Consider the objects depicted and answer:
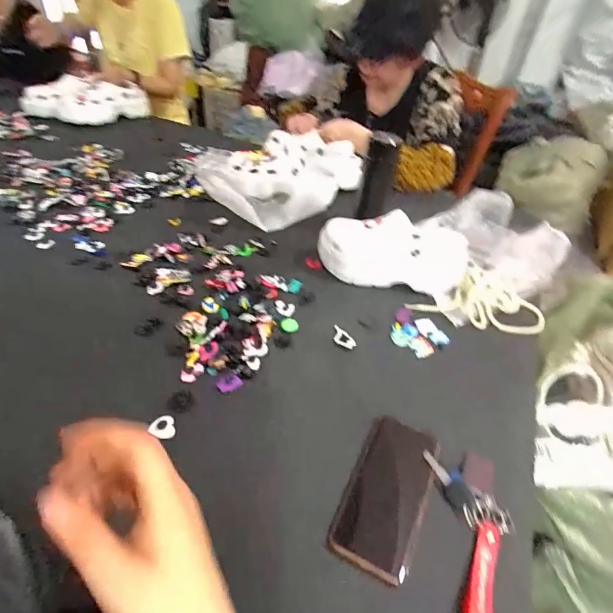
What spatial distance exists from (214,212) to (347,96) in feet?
1.888

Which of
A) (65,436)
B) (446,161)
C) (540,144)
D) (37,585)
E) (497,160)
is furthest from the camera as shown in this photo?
(497,160)

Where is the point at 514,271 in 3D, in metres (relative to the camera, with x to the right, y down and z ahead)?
(0.389, -0.066, 0.711)

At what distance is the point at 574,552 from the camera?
1.630 feet

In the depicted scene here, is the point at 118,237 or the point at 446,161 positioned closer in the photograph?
the point at 118,237

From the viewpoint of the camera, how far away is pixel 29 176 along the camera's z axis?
0.873 m

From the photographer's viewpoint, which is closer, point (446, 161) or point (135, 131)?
point (446, 161)

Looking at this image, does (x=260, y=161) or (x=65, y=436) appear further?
(x=260, y=161)

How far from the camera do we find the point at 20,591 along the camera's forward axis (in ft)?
1.633

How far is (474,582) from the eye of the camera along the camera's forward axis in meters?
0.336

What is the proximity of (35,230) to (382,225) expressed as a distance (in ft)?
2.156

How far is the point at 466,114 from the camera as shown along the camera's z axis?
4.107 feet

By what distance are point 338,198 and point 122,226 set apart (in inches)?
18.60

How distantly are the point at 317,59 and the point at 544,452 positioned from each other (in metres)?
2.659

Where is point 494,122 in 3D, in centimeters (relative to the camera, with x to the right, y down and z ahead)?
(64.3, -63.2, 130.0)

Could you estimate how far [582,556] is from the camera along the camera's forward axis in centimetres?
49.1

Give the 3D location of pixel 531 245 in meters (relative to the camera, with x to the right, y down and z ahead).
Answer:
(0.431, -0.117, 0.726)

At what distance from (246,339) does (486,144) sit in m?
1.278

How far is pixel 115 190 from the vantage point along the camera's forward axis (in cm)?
84.7

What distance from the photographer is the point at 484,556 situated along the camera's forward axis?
35.6cm

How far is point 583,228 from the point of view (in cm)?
229.7

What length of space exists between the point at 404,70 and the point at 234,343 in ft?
2.896

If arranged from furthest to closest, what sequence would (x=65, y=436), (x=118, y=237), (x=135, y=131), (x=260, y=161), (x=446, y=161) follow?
1. (x=135, y=131)
2. (x=446, y=161)
3. (x=260, y=161)
4. (x=118, y=237)
5. (x=65, y=436)
